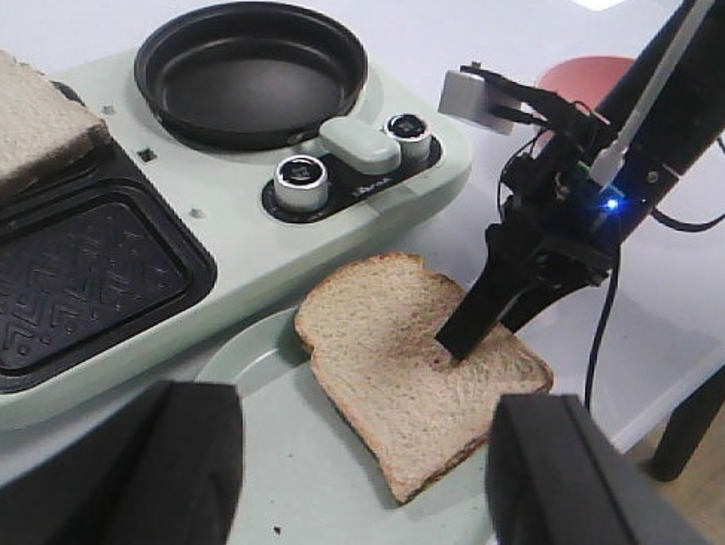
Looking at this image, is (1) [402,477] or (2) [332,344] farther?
(2) [332,344]

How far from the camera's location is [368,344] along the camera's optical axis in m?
0.426

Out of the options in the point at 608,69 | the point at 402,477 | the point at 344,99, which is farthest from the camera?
the point at 608,69

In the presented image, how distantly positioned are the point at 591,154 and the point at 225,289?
0.683 ft

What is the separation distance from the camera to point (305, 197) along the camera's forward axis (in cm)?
44.5

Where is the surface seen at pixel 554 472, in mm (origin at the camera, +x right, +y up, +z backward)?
(24, -25, -92)

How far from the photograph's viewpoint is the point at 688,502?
1.230 m

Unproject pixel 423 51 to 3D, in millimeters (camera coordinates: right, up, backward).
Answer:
(58, 209, -690)

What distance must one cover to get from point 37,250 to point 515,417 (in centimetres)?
39.5

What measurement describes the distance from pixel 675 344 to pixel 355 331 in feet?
0.690

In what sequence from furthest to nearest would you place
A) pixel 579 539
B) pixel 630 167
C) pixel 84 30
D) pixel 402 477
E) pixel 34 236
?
pixel 84 30 → pixel 34 236 → pixel 402 477 → pixel 630 167 → pixel 579 539

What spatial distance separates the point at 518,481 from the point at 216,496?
1.59 inches

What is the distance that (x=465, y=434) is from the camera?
15.50 inches

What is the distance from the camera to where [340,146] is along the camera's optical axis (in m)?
0.446

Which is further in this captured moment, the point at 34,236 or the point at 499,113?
the point at 34,236

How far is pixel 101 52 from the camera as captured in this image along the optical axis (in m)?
0.665

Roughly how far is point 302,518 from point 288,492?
1.7cm

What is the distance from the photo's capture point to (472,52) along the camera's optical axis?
0.691 metres

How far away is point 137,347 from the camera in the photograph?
390 mm

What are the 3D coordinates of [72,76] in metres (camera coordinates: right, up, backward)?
(-0.213, 0.144, -0.543)

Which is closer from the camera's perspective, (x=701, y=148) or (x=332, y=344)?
(x=701, y=148)

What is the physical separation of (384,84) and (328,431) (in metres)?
0.272

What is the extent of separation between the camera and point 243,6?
580 millimetres
